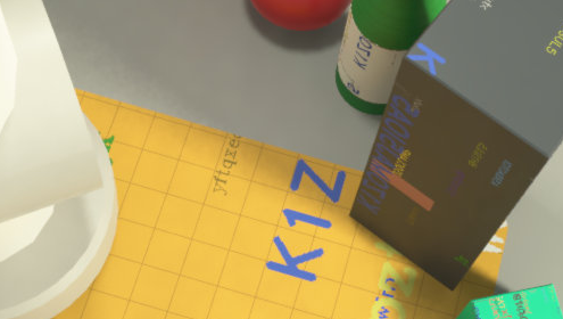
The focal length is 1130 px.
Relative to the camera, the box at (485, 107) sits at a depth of 43 cm.
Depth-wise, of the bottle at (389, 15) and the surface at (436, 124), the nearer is the surface at (436, 124).
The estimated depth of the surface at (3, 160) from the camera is 44 cm.
